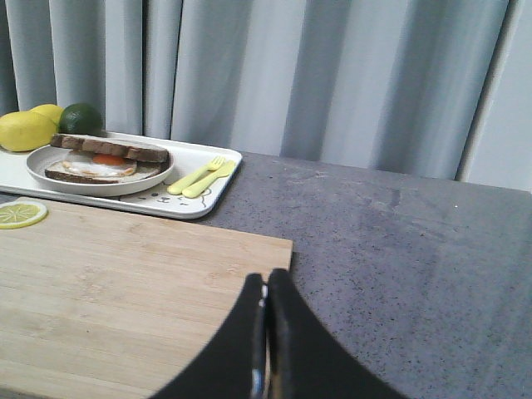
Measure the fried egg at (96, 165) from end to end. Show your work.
Physical size ≈ 9.8 cm
Endpoints: (62, 161), (135, 170)
Size in pixels = √((135 − 62)² + (170 − 161)²) = 74 px
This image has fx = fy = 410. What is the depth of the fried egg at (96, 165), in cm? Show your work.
Distance from the camera = focal length × physical size ÷ size in pixels = 410 × 9.8 ÷ 74 = 54.3 cm
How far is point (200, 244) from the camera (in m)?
0.427
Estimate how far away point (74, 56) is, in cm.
78.1
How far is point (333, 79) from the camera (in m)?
0.757
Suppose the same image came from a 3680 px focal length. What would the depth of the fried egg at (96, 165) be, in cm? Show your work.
Distance from the camera = focal length × physical size ÷ size in pixels = 3680 × 9.8 ÷ 74 = 487.4 cm
